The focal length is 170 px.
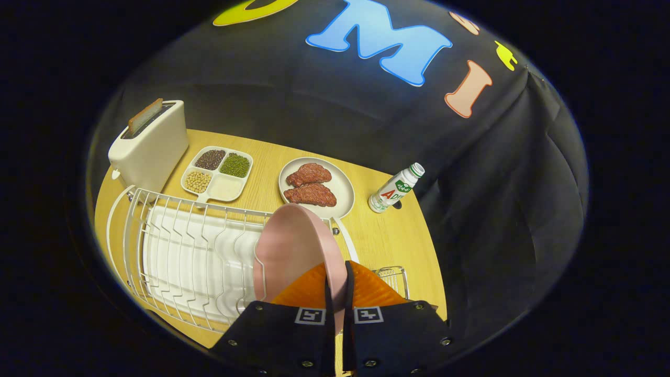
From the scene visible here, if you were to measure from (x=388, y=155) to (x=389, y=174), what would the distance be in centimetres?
10.4

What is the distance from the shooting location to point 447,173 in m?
0.760

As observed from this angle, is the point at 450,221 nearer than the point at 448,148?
No

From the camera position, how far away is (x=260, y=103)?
383 millimetres

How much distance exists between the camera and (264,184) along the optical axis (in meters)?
0.377

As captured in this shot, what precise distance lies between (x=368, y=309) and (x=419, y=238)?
19.97 inches

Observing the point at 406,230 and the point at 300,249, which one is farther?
the point at 406,230

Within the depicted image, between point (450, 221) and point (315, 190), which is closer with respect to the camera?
point (315, 190)

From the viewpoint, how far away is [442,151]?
62.0 cm

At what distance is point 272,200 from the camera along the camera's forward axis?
1.173ft

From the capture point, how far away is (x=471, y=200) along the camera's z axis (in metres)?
0.635

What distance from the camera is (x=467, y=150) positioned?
0.617 meters

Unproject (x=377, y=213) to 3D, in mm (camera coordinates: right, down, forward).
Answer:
(108, 61, 494)

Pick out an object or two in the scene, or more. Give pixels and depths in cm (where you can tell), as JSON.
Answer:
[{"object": "dish rack", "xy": [182, 252]}, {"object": "desk", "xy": [397, 241], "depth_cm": 45.3}, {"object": "pink plate", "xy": [292, 246], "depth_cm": 21.0}]

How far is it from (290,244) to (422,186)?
0.809 meters

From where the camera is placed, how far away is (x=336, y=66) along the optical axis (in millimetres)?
322

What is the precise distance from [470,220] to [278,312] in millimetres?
855

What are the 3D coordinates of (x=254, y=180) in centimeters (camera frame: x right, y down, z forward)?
(-20.2, -3.9, 36.7)
